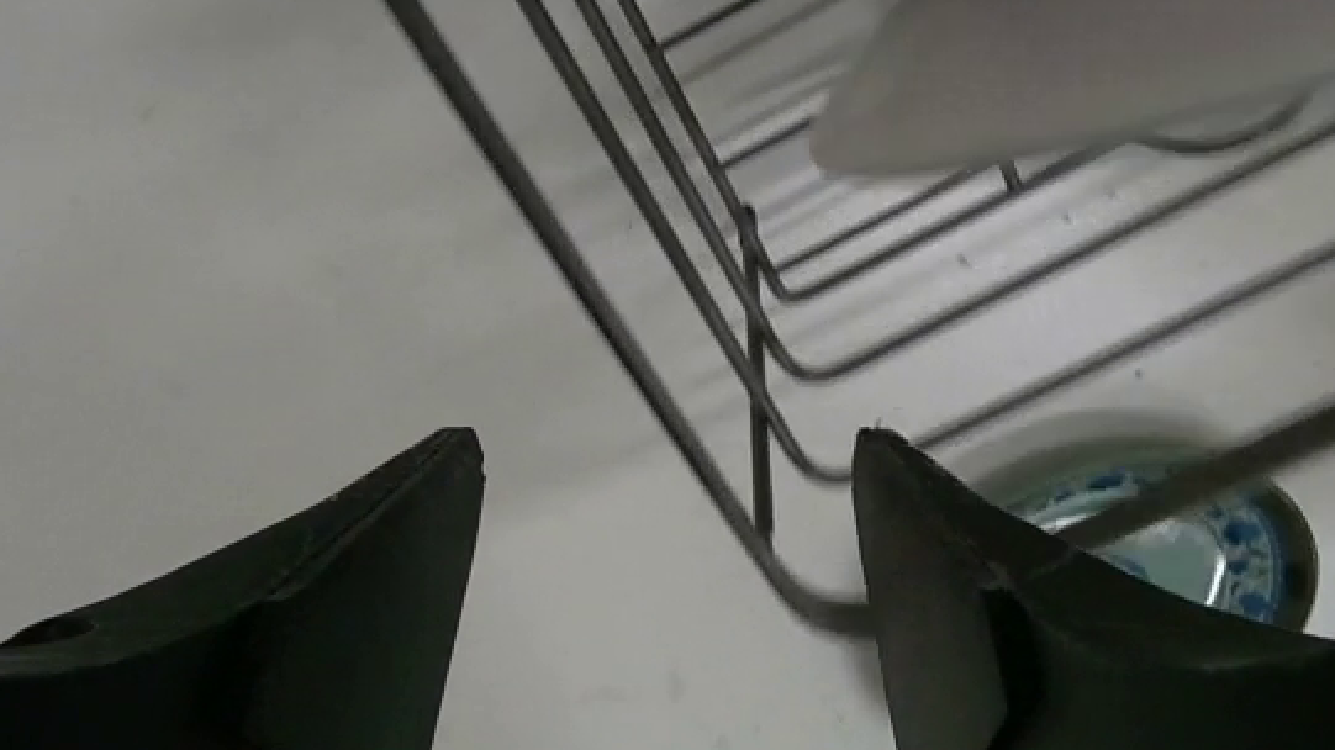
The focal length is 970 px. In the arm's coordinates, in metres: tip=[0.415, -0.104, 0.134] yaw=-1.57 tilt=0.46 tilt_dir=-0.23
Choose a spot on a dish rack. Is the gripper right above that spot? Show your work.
Dish rack: pixel (726, 260)
Where the gripper would land: (626, 220)
Error right in the picture ≈ 0.024 m
Error up in the picture ≈ -0.006 m
Picture right, in the arm's axes = (cos(yaw), sin(yaw)) = (cos(-1.57), sin(-1.57)) = (0.001, -1.000)
Picture up, in the arm's axes = (-sin(yaw), cos(yaw)) = (1.000, 0.001)
Move = error right × picture right + error up × picture up = 0.024 × (0.001, -1.000) + (-0.006) × (1.000, 0.001) = (-0.006, -0.024) m
Goal = tip + move = (0.415, -0.104) + (-0.006, -0.024) = (0.409, -0.128) m
Distance to move = √((-0.006)² + (-0.024)²) = 0.025 m
Lined up (within 0.02 m)? 0.025 ≥ 0.02, so no
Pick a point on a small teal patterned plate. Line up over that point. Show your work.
Small teal patterned plate: pixel (1237, 556)
Where the gripper would land: (626, 220)
Error right in the picture ≈ 0.205 m
Error up in the picture ≈ -0.131 m
Picture right, in the arm's axes = (cos(yaw), sin(yaw)) = (cos(-1.57), sin(-1.57)) = (0.001, -1.000)
Picture up, in the arm's axes = (-sin(yaw), cos(yaw)) = (1.000, 0.001)
Move = error right × picture right + error up × picture up = 0.205 × (0.001, -1.000) + (-0.131) × (1.000, 0.001) = (-0.131, -0.205) m
Goal = tip + move = (0.415, -0.104) + (-0.131, -0.205) = (0.284, -0.309) m
Distance to move = √((-0.131)² + (-0.205)²) = 0.243 m
Lined up to begin with (within 0.02 m)? 0.243 ≥ 0.02, so no
